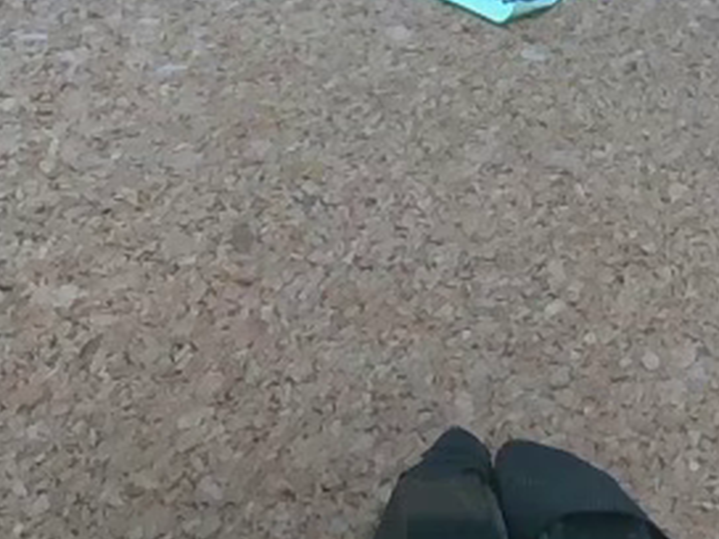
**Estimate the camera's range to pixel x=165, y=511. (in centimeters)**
around 9.9 cm

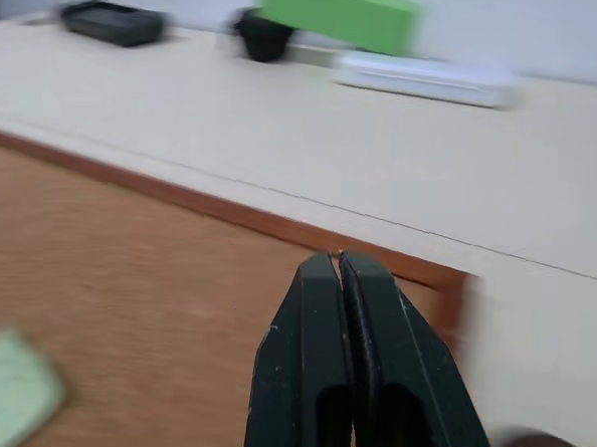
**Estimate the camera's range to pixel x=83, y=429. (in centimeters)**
around 14.3 cm

